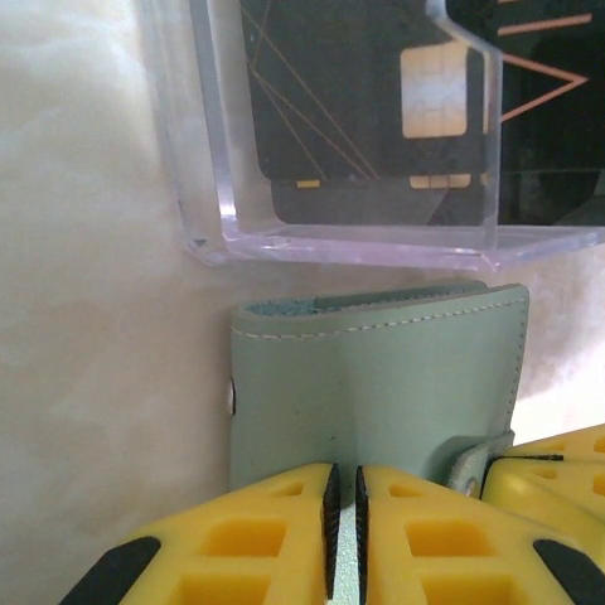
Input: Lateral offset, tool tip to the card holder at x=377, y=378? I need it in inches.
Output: 0.2 right
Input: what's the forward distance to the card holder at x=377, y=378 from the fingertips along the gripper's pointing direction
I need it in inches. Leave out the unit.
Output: 0.3
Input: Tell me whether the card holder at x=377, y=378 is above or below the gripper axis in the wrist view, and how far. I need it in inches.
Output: 0.7 up
